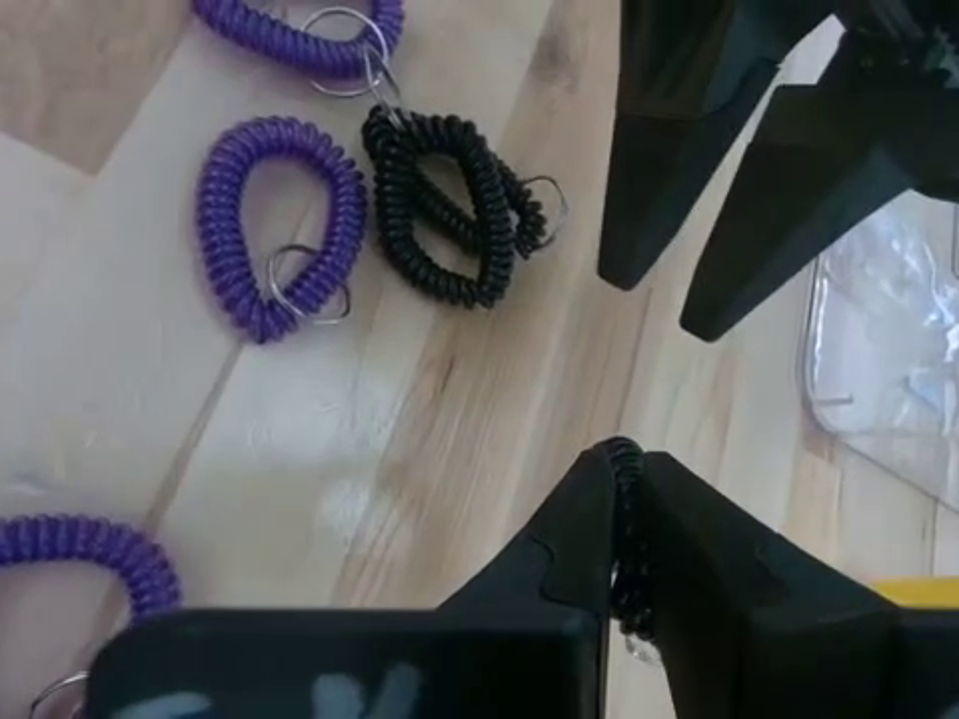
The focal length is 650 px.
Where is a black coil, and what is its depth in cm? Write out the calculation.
Position in the image: (496, 232)
Edge pixels: (368, 118), (509, 285)
Size in pixels = sqrt((509 - 368)^2 + (285 - 118)^2) = 219 px
Actual size ≈ 6.1 cm
Distance from the camera = focal length * actual size / size in pixels = 650 * 6.1 / 219 = 18.1 cm
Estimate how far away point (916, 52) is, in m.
0.143
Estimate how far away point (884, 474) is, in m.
0.327
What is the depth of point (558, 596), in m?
0.060
